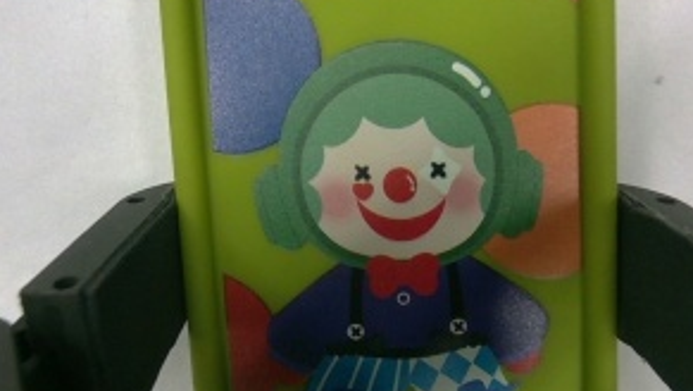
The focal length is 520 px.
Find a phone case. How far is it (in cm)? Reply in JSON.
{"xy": [386, 15], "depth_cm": 7.8}
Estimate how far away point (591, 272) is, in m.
0.082
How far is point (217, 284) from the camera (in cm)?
8.4
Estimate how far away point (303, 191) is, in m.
0.081
